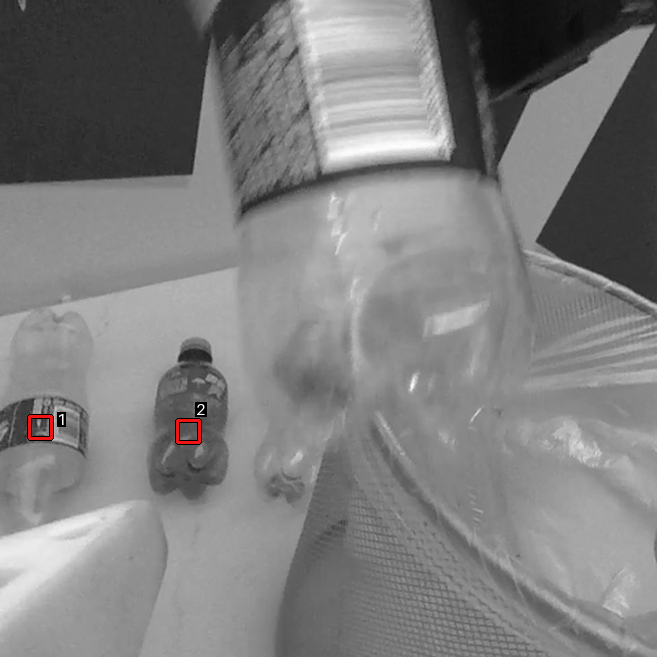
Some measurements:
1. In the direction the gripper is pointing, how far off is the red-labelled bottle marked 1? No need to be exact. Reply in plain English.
24cm in the pointing direction.
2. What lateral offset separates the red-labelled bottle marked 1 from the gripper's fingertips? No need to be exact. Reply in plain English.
Estimate: 26cm to the left.
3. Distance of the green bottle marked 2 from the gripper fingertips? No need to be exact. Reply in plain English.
The gap is 38cm.
